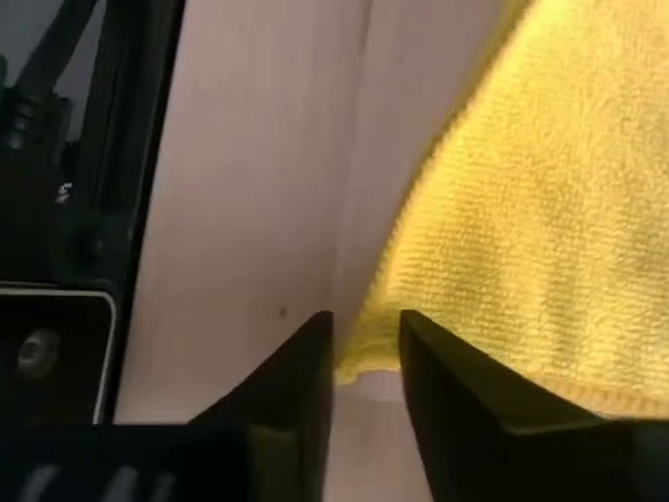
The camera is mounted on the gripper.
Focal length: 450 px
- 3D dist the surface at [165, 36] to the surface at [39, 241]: 0.06 m
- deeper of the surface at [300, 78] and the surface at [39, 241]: The surface at [300, 78]
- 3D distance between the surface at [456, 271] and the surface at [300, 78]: 0.06 m
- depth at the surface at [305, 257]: 0.12 m
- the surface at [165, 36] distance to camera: 0.12 m
